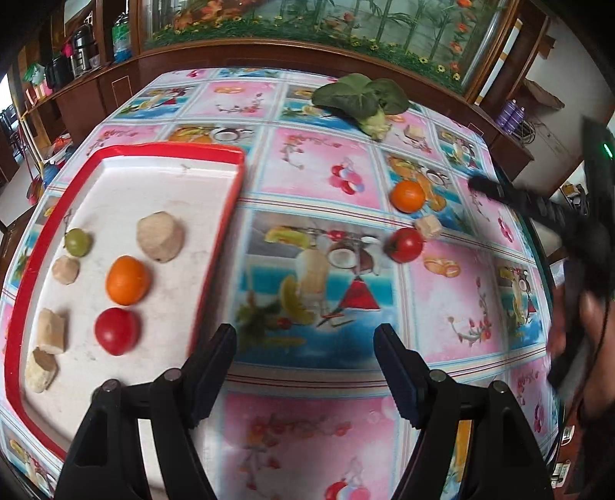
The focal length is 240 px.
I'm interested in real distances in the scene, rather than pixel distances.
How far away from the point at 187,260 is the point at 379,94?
1.084 feet

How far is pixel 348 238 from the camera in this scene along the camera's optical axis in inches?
7.94

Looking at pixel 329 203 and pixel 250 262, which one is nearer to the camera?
pixel 250 262

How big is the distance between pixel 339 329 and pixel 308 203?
0.378ft

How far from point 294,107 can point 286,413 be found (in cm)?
37.8

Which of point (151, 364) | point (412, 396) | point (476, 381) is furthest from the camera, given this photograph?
point (476, 381)

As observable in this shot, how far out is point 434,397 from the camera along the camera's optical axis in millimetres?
62

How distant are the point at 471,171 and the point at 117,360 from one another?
1.809 ft

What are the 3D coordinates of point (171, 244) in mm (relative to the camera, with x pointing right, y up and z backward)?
(-94, 14, -149)

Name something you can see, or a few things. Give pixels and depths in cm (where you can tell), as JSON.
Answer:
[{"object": "red-rimmed white tray", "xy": [218, 246], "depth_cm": 14.7}, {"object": "tomato", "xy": [405, 245], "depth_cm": 17.7}, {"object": "leafy green vegetable", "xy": [359, 98], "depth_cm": 26.0}, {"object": "green grape", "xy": [78, 242]}, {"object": "beige cube", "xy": [429, 227], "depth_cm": 20.1}]

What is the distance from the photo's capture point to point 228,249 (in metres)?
0.178

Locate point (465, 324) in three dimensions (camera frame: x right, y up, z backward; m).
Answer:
(0.155, -0.057, -0.184)

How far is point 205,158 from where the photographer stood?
198mm

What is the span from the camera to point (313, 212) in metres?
0.208

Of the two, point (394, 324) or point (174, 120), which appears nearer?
point (394, 324)

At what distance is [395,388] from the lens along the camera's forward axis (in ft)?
0.264

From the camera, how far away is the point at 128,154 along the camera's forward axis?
7.26 inches

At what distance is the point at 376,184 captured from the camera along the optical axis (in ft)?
0.797
